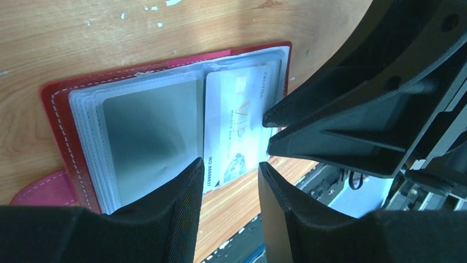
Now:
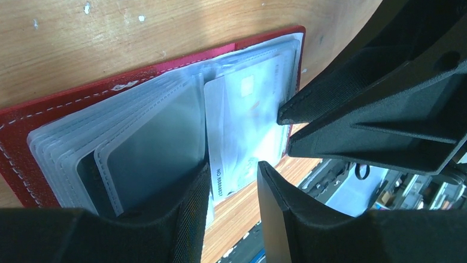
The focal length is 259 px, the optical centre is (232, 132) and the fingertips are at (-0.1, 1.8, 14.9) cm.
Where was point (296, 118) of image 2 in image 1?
[279, 122]
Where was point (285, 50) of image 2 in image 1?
[272, 60]
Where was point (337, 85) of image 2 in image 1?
[315, 96]
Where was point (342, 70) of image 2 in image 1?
[318, 84]
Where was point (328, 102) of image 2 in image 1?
[306, 110]
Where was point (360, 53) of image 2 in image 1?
[333, 71]
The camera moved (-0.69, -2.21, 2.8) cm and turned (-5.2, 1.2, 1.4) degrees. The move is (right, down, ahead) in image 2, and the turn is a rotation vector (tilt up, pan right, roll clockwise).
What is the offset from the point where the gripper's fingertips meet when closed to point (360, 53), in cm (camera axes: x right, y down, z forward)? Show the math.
Match in image 1: (333, 71)
Lens distortion: small
Corrected for the turn = (333, 71) rotated by (5.2, -1.2, -1.4) degrees = (328, 44)
Shift in x = 328 - 360 = -32 px
Pixels from centre = 328 - 232 = 96 px
Depth = (focal length * move right - pixels from centre * move ahead) / shift = (259 * (-0.69) - 96 * 2.8) / (-32) = (-178.71 - 268.8) / (-32) = -447.51 / (-32) = 14.0 cm
Right of the camera = (x - centre x) * depth / focal length = (360 - 232) * 14.0 / 259 = 6.9 cm
Down from the camera = (y - centre y) * depth / focal length = (53 - 132) * 14.0 / 259 = -4.3 cm
Offset = (right, down, depth) - fingertips = (6.9, -4.3, 14.0) - (-0.1, 1.8, 14.9) = (7.0, -6.1, -0.9) cm
If I closed now, would that point be between the fingertips? no
